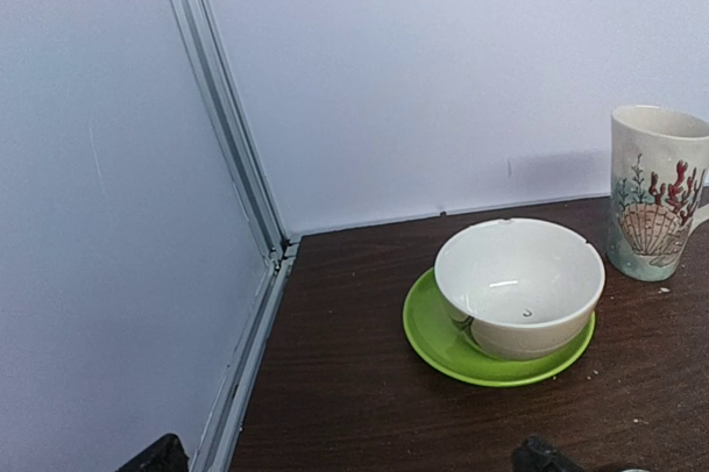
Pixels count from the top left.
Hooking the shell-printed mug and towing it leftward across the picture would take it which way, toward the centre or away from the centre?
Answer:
toward the centre
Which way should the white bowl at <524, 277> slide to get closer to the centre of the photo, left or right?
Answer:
left
